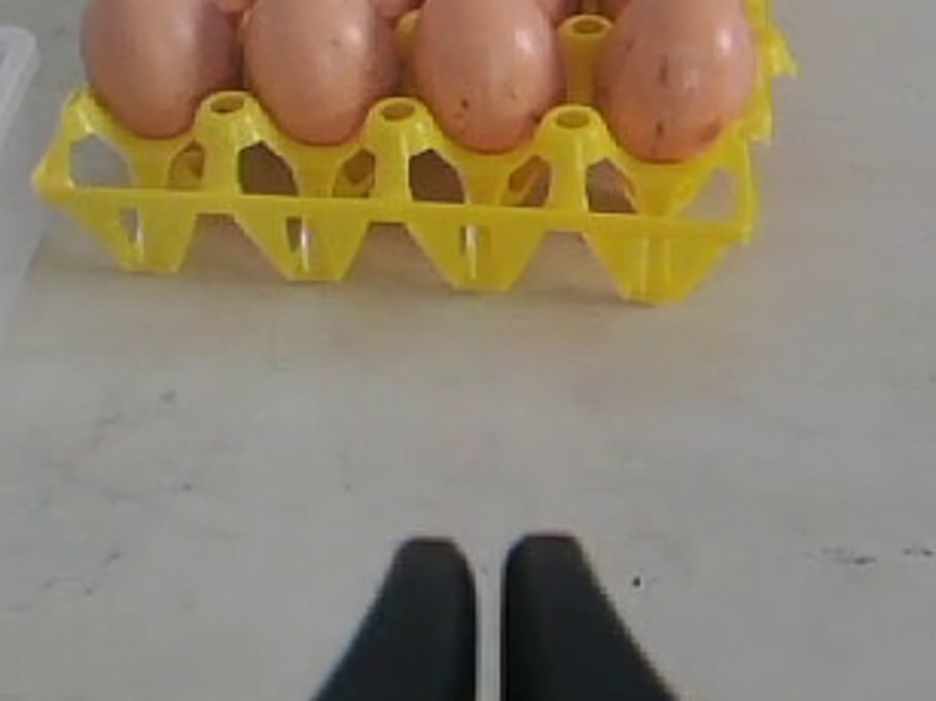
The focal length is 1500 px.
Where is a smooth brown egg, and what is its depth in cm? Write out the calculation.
Position in the image: (675, 65)
Edge pixels: (616, 134), (737, 1)
Apparent span = sqrt((737 - 616)^2 + (134 - 1)^2) = 180 px
Physical span ≈ 5.1 cm
Distance = focal length * physical span / apparent span = 1500 * 5.1 / 180 = 42.5 cm
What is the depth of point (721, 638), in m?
0.33
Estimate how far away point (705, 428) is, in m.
0.39
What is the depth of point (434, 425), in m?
0.39
